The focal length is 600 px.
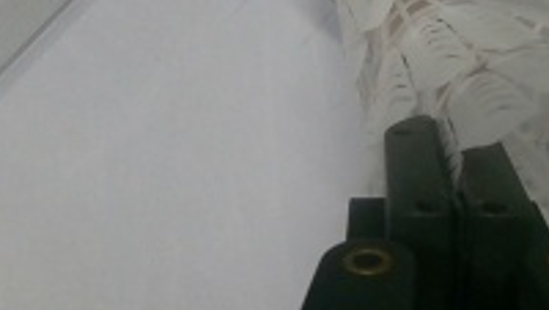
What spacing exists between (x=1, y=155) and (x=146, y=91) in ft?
0.185

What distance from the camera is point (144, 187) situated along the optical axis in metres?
0.191

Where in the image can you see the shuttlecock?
(520,83)

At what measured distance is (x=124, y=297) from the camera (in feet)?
0.587

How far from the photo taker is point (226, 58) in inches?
7.74

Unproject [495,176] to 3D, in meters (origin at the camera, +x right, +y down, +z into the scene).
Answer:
(0.033, 0.003, 0.084)

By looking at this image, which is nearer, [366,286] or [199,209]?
[366,286]

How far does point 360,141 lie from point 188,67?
68 millimetres

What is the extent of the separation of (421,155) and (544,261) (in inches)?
1.16

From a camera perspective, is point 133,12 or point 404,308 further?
point 133,12

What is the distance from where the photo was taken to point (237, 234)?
0.171m

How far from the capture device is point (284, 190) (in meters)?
0.170

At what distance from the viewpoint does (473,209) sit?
76 mm

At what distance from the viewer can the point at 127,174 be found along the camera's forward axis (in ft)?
0.641

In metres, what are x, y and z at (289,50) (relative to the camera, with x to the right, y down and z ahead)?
(0.005, -0.032, 0.187)

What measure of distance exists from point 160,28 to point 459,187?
0.494 feet

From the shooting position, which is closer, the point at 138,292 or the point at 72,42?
the point at 138,292

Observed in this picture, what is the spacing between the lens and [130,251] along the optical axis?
18.4 cm
